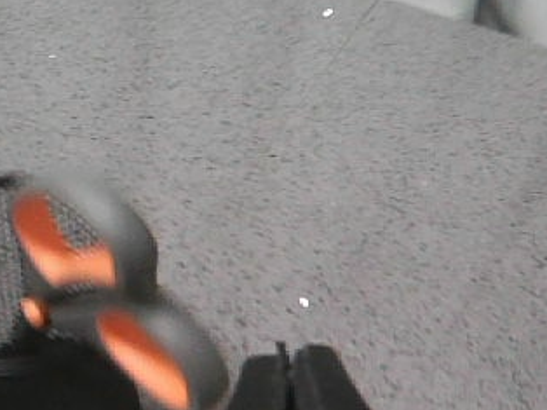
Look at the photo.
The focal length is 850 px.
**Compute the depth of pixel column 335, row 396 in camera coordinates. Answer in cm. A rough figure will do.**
That's 10 cm.

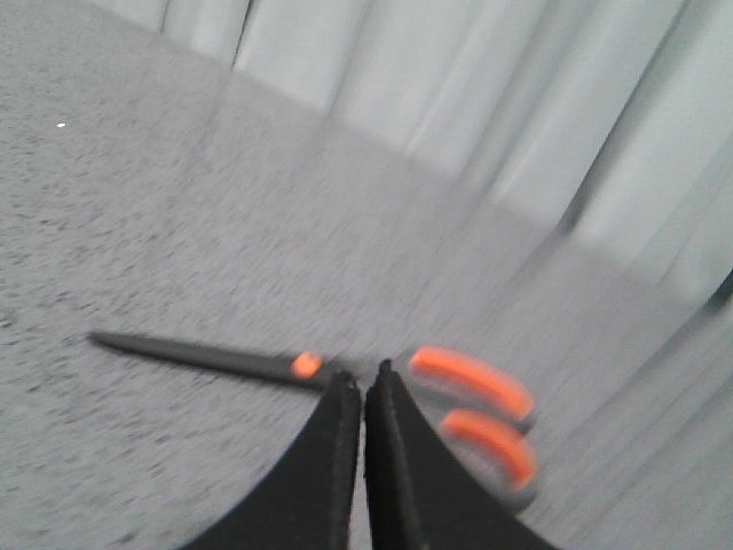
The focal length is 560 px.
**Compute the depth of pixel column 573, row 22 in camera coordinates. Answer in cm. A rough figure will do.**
That's 57 cm.

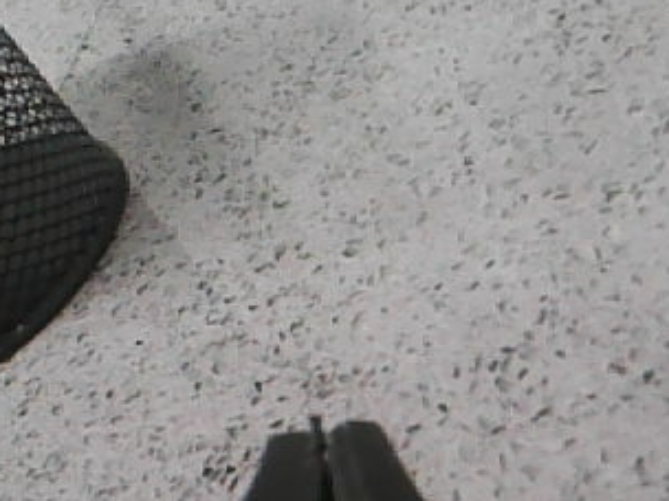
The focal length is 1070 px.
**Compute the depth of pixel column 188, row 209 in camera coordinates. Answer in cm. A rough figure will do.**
That's 23 cm.

